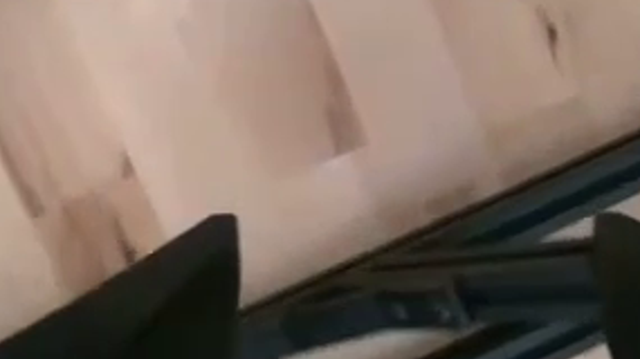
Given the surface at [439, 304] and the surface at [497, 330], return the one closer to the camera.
The surface at [439, 304].
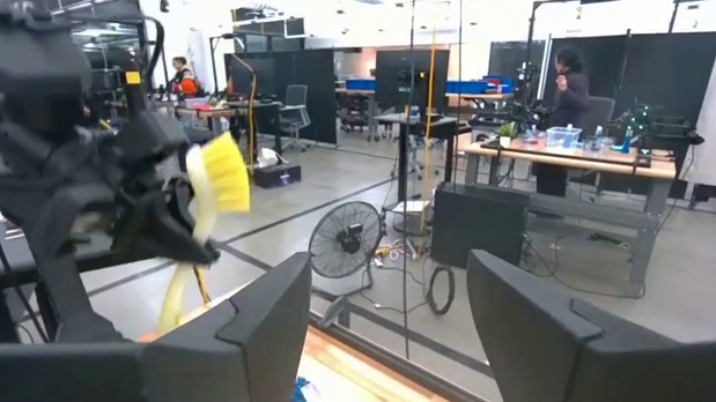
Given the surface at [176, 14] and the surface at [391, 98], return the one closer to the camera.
The surface at [391, 98].
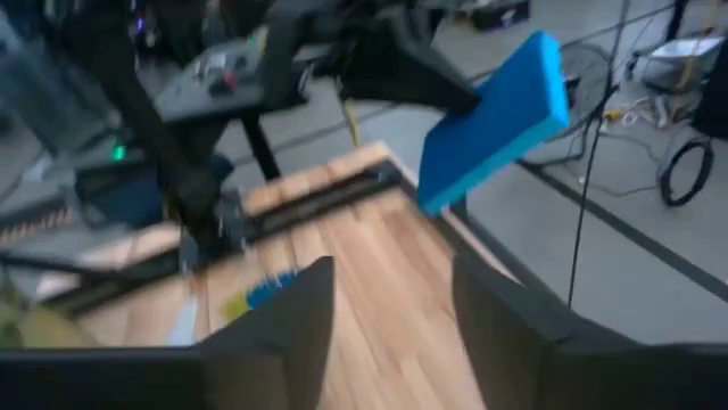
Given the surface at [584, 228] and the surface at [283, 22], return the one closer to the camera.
The surface at [283, 22].
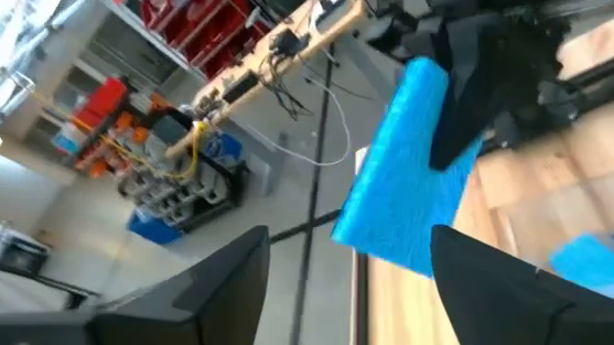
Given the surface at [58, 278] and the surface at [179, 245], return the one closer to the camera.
The surface at [179, 245].
